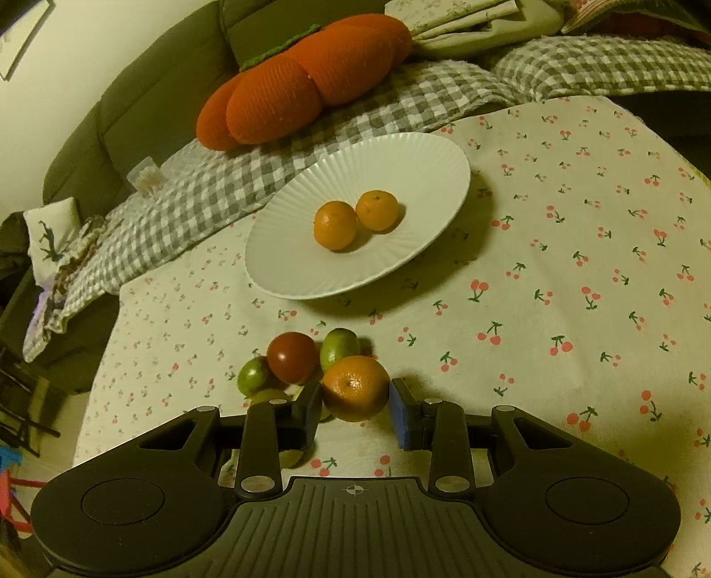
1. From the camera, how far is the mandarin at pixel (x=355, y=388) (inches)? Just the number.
5.2
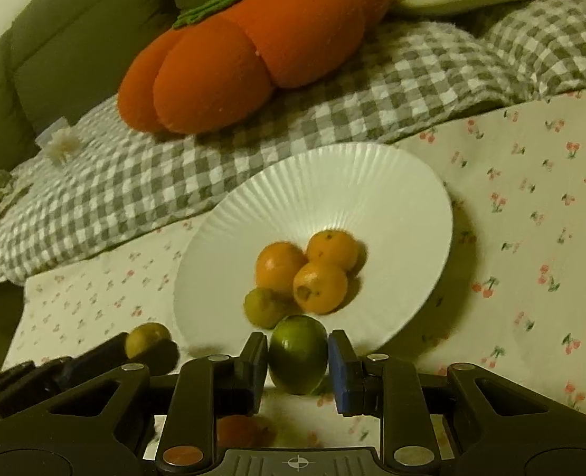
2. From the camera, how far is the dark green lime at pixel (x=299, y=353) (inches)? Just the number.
5.0
